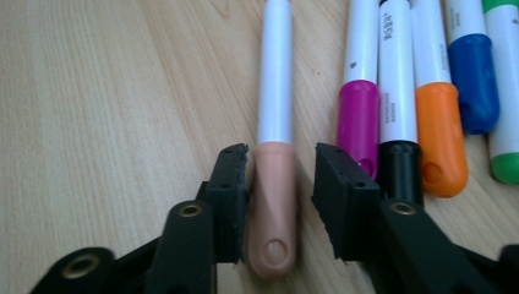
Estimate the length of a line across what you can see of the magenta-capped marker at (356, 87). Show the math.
True span: about 1.5 cm
Edge pixels: (342, 87), (379, 89)
Apparent span = sqrt((379 - 342)^2 + (89 - 87)^2) = 37 px
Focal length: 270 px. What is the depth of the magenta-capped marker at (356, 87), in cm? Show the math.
Depth = focal length * true span / apparent span = 270 * 1.5 / 37 = 10.9 cm
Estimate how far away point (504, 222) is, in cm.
10.6
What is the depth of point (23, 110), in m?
0.13
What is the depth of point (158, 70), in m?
0.14
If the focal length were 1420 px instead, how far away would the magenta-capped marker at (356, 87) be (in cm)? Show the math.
Depth = focal length * true span / apparent span = 1420 * 1.5 / 37 = 57.6 cm
